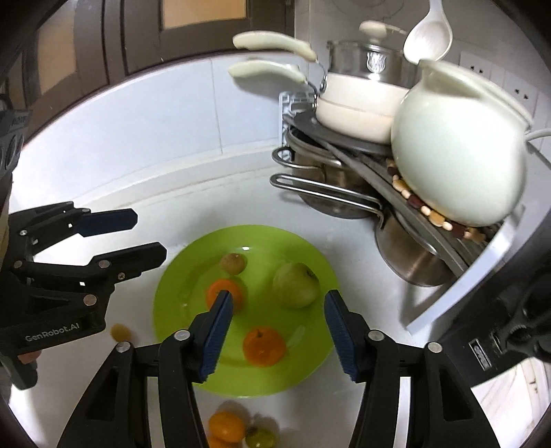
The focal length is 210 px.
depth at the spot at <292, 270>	21.4 cm
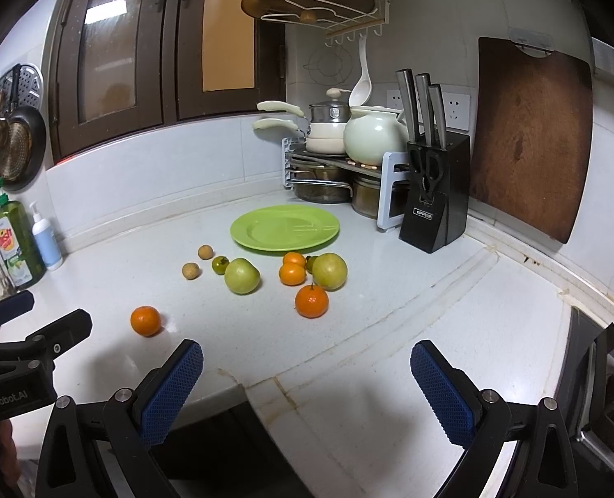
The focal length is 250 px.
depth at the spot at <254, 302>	33.3 cm
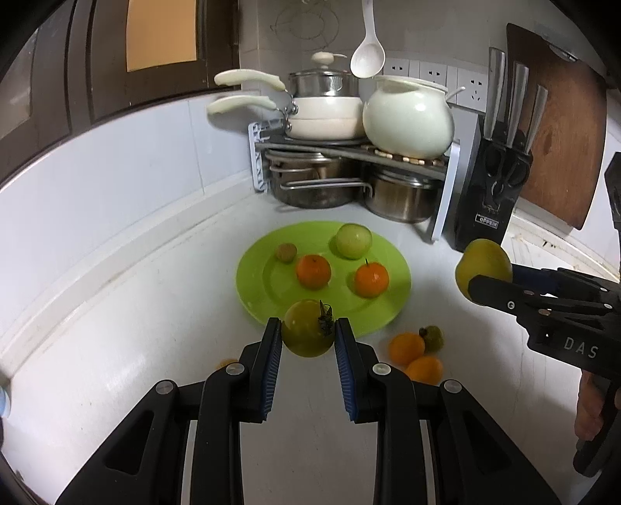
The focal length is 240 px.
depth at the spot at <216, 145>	41.3 cm
